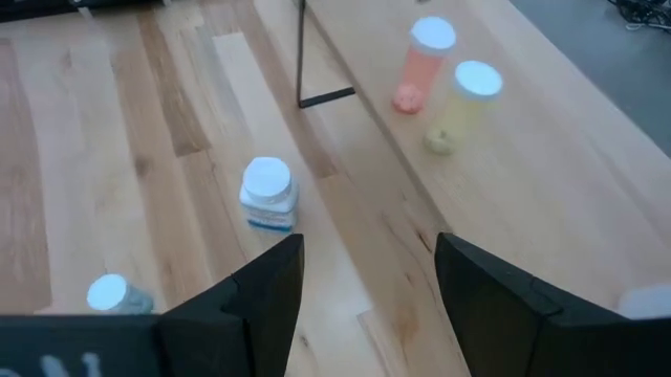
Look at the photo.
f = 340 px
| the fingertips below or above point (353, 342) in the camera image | above |
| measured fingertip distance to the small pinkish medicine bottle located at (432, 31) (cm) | 15.9 |
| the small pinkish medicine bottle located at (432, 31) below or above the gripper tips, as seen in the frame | above |
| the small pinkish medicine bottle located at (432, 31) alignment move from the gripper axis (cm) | right: 4.3, up: 7.5 |
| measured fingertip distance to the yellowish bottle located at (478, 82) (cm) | 13.4 |
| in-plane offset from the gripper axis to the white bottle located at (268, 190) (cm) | left: 7.4, down: 4.2 |
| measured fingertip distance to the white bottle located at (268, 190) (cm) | 19.1 |
